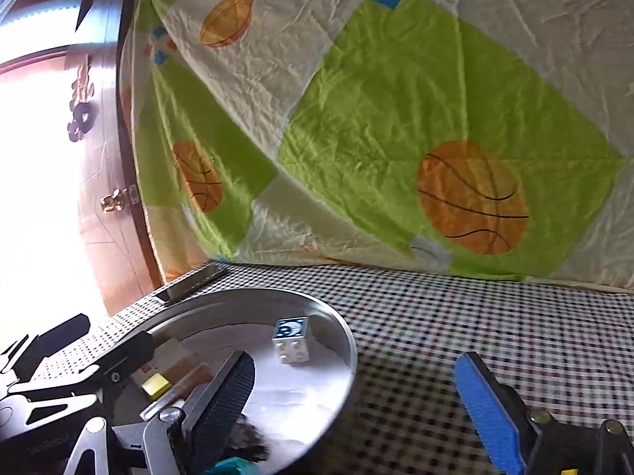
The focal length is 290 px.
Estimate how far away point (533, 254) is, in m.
0.356
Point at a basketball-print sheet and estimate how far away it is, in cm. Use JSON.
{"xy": [520, 114], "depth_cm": 28.0}
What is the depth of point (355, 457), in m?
0.191
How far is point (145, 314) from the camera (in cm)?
42.6
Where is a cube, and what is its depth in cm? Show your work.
Pixel: (291, 334)
Edges: (290, 318), (291, 363)
Size in the image = √((291 - 290)² + (363 - 318)²) = 45 px
Physical size ≈ 4.7 cm
Distance = focal length · physical size / size in the image = 290 · 4.7 / 45 = 30.3 cm
